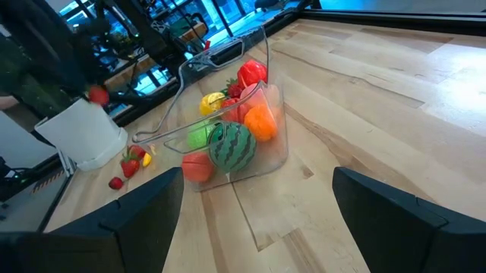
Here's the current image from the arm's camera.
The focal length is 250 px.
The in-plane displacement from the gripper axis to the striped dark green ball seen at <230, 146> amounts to 2.5 centimetres to the left and 5.6 centimetres down.
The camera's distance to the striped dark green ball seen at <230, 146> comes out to 28.7 centimetres.
